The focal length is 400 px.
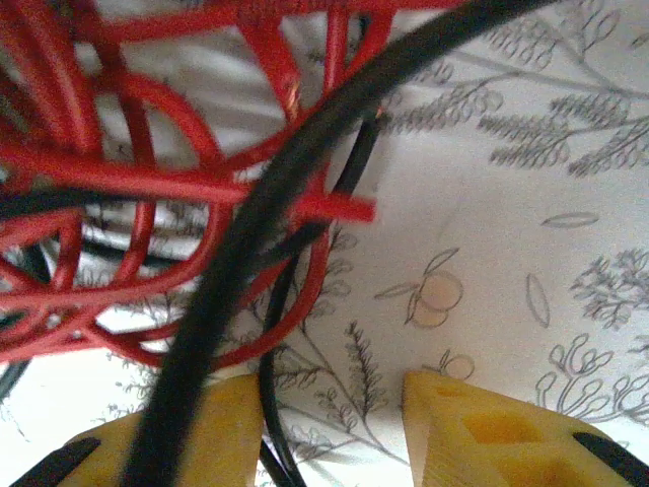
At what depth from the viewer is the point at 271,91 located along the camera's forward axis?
71mm

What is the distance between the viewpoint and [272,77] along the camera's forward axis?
0.215 ft

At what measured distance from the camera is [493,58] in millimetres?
69

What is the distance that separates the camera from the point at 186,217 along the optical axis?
3.10 inches

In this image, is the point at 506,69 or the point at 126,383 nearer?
the point at 506,69

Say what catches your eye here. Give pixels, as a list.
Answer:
- thin black strand [269,406]
- black cable [253,233]

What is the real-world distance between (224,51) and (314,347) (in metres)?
0.062

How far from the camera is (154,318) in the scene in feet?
0.282

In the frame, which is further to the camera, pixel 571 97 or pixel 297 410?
pixel 297 410

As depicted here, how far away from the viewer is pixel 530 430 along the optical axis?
66mm

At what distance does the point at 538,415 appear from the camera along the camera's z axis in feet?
0.225

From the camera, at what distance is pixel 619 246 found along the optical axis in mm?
81

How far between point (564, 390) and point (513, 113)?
6.6 cm

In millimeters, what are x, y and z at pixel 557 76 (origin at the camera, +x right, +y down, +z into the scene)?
(41, -30, 70)

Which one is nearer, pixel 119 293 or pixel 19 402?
pixel 119 293

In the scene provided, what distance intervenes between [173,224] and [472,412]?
0.219 feet

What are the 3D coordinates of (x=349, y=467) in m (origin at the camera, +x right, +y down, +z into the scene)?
(0.006, 0.057, 0.100)

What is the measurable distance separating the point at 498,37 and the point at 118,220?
7.9 centimetres
